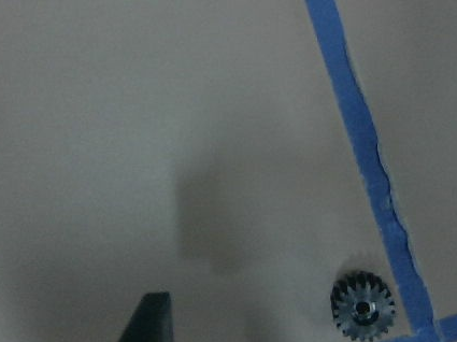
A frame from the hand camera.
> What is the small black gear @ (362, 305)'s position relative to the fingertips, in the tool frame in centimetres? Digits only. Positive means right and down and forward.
+1.7, +1.1, +1.8
